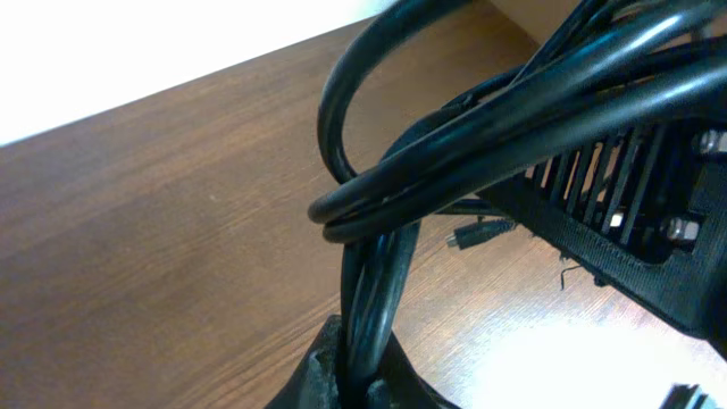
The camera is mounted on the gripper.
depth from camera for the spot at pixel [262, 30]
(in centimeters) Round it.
57 centimeters

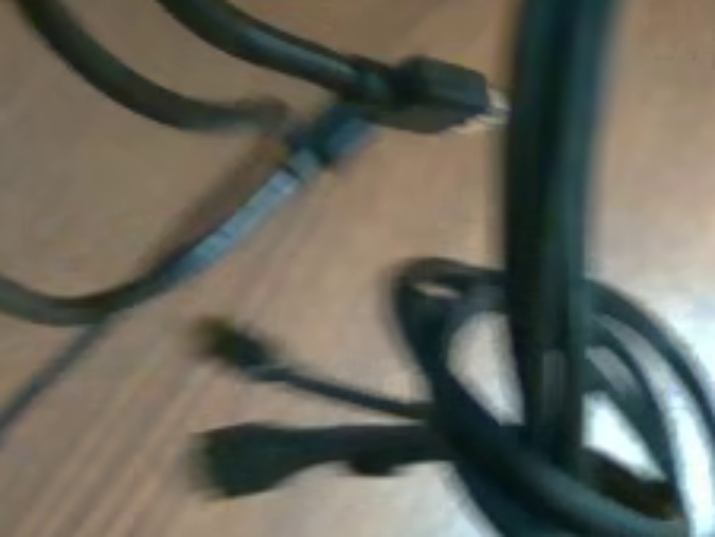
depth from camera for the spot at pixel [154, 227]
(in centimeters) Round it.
46 centimeters

